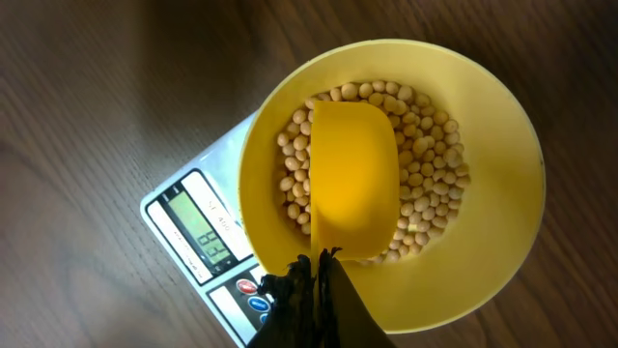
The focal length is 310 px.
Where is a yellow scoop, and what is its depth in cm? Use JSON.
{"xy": [352, 179], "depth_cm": 12.1}
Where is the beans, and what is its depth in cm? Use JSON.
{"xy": [431, 145], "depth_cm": 15.4}
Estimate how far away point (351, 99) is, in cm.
14.9
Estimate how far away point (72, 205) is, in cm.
23.6
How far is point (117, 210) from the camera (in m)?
0.23
